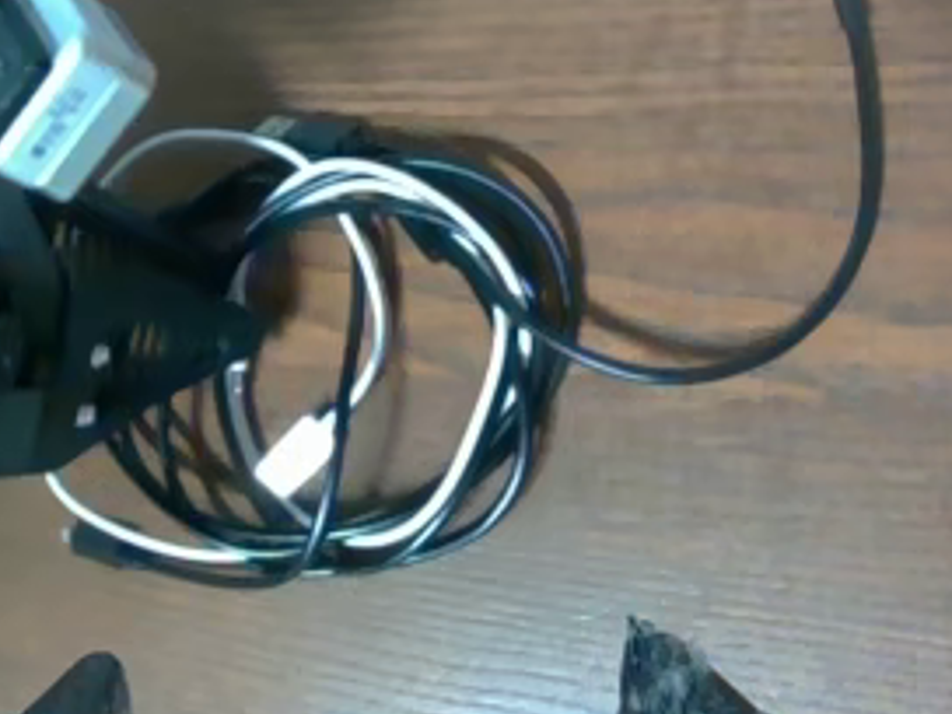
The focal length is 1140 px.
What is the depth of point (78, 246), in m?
0.311
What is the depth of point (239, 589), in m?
0.362
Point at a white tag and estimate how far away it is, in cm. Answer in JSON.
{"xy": [299, 453], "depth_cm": 35.1}
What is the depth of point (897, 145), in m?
0.291
